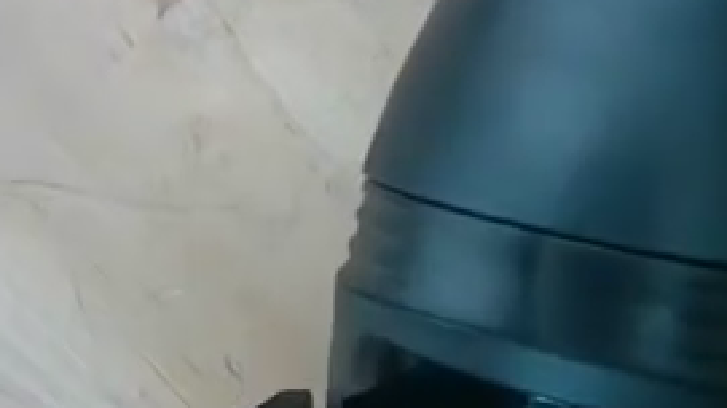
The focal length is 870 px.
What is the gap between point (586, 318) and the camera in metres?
0.071

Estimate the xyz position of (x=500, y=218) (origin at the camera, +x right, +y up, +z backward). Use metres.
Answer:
(0.012, -0.001, -0.073)

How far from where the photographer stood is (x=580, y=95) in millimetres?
73

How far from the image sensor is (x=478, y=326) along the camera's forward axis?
2.89 inches

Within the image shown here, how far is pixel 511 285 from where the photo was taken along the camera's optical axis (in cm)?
7.3

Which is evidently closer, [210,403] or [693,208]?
[693,208]

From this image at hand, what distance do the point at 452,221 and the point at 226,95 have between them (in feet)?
0.168

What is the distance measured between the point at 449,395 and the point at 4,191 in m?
0.077

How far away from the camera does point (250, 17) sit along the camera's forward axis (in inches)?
4.63

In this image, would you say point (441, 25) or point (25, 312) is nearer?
point (441, 25)

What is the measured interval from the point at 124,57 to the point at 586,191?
0.073 m

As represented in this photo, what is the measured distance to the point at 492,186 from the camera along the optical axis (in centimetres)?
7.4

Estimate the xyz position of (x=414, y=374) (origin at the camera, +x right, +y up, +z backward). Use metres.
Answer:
(0.005, -0.015, -0.077)

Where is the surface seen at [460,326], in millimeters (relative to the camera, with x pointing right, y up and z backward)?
(8, -11, -74)

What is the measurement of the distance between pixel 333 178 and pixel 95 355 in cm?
4.1

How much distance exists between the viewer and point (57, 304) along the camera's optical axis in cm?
12.1

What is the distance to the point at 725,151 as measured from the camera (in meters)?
0.071

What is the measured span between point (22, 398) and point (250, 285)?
3.6cm

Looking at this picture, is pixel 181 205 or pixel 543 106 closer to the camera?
pixel 543 106

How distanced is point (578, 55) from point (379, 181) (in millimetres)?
22

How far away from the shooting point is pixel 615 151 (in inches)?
2.81
